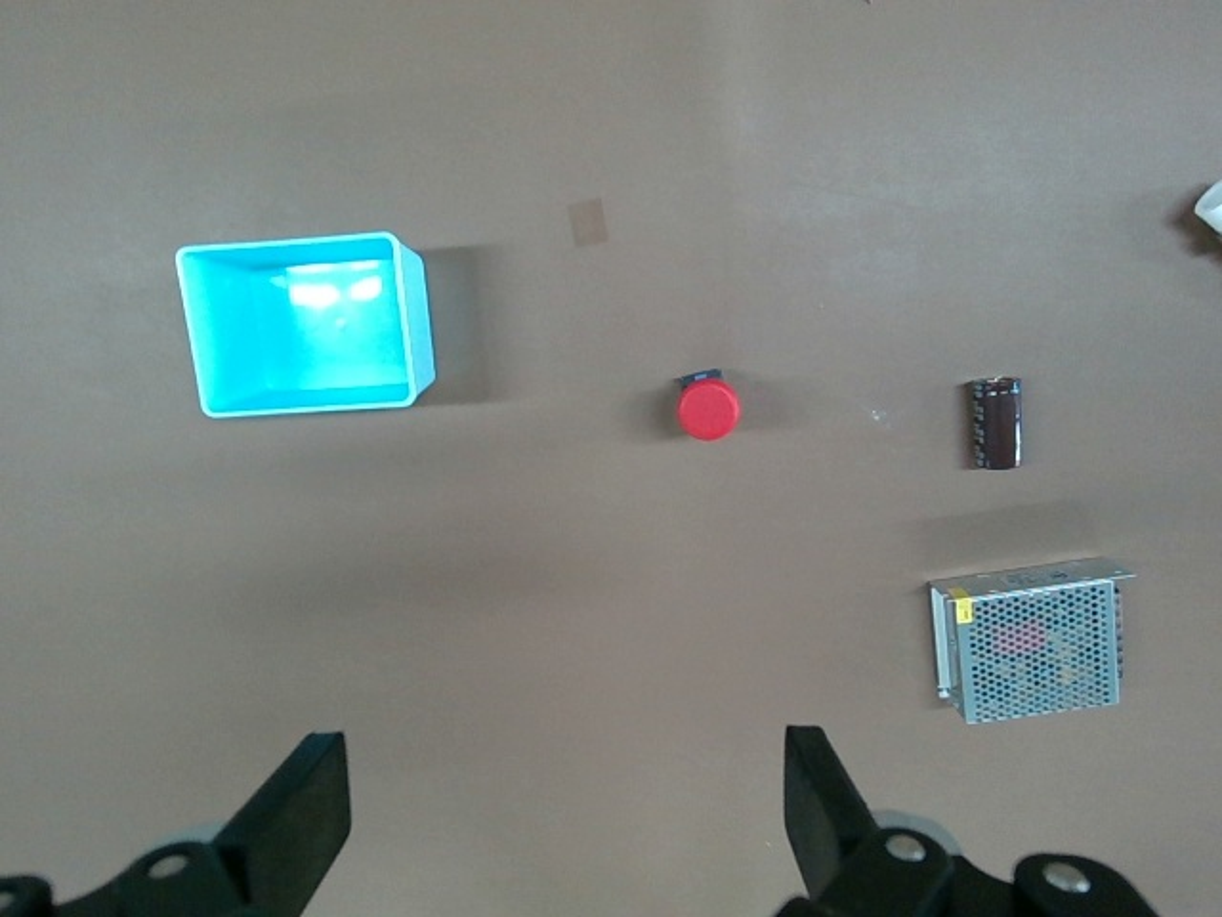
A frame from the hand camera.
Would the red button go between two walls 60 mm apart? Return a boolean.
True

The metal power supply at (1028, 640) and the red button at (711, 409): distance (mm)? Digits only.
292

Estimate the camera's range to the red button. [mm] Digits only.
462

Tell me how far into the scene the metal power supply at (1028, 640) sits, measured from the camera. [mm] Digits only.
526

